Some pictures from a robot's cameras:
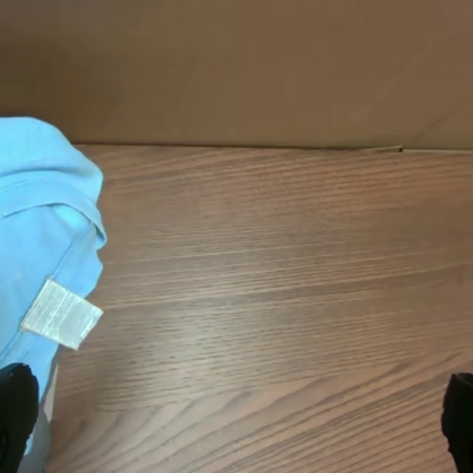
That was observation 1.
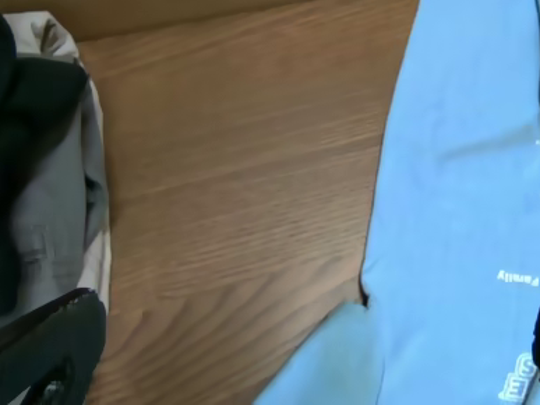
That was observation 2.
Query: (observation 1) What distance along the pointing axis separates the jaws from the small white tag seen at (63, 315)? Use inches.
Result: Approximately 4.6 inches.
